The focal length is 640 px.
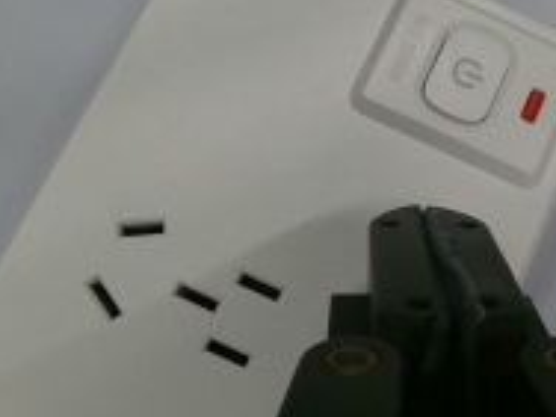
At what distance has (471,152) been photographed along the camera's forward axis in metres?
0.115

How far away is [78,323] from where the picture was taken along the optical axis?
115 millimetres

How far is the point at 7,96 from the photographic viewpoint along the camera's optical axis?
0.153 meters

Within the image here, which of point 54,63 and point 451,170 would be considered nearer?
point 451,170

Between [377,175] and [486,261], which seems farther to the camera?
[377,175]

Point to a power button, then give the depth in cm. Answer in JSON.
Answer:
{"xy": [465, 63], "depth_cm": 11.7}

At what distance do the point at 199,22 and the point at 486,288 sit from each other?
7.7cm

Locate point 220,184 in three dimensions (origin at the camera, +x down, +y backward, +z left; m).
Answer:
(-0.004, -0.119, 0.010)

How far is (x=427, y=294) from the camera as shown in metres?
0.078

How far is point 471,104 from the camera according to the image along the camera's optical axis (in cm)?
11.6

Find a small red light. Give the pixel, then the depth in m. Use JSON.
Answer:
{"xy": [530, 107], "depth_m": 0.115}

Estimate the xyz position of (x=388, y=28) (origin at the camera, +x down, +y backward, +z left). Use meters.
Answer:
(-0.034, -0.122, -0.021)

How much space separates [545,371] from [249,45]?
83 mm

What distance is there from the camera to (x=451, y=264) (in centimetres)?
8.4

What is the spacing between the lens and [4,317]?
0.117 m

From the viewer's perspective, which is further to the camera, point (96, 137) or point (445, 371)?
point (96, 137)

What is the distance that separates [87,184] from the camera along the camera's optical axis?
0.397ft

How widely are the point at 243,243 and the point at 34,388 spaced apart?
0.043m
